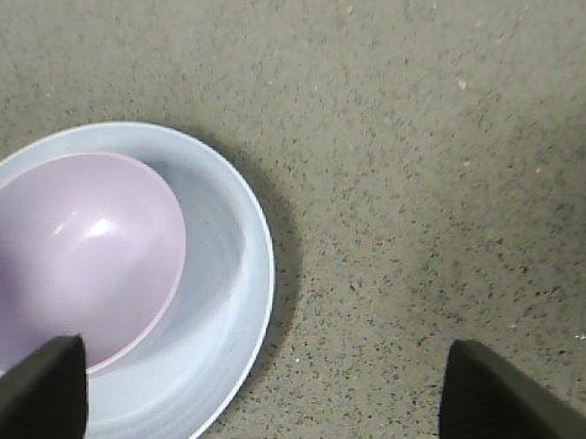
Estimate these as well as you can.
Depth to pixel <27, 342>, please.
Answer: 32.8 centimetres
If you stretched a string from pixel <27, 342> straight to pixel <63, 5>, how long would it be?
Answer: 31.1 centimetres
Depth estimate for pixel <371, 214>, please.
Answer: 38.3 centimetres
